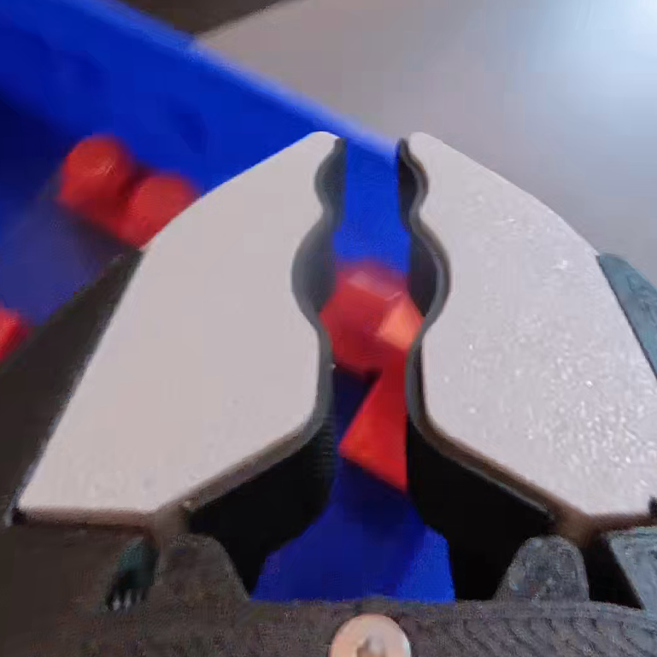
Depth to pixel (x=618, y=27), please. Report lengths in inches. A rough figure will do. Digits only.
12
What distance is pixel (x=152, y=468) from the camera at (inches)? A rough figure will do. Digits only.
3
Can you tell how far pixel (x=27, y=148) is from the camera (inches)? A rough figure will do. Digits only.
12
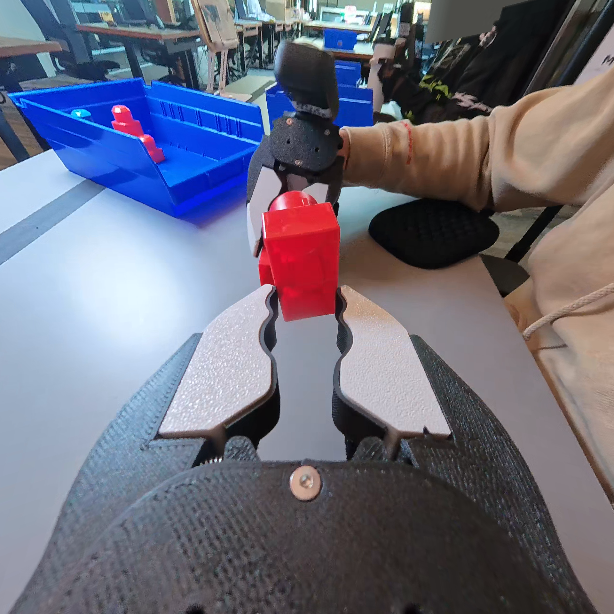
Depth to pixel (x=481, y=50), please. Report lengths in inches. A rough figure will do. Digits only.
29
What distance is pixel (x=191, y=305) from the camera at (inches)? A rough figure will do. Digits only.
10
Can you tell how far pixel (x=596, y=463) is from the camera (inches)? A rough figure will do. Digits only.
7
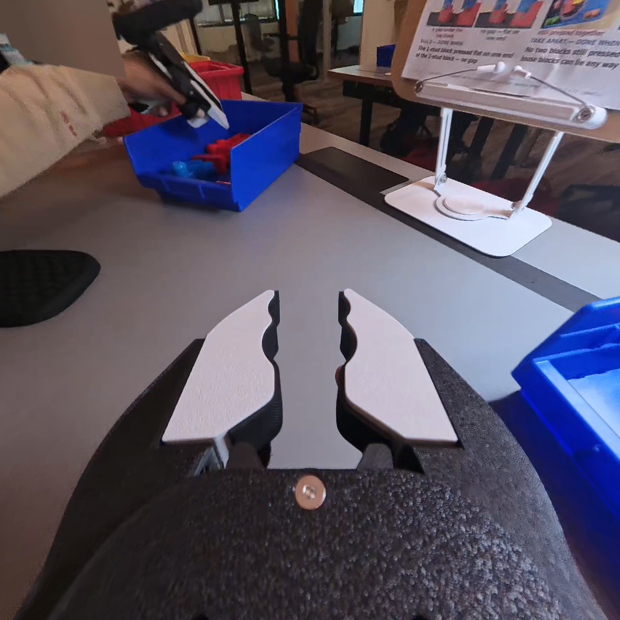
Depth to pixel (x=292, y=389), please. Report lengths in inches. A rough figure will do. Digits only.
10
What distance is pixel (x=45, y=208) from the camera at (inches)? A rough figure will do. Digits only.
19
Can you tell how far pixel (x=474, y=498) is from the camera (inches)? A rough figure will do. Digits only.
2
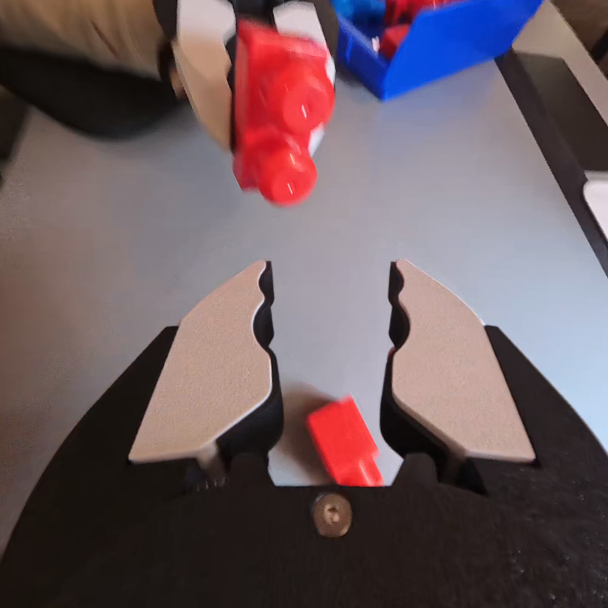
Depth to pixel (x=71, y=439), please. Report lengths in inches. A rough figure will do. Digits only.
3
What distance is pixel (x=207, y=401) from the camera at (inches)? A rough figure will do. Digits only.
3
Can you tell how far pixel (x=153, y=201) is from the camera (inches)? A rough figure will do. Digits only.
12
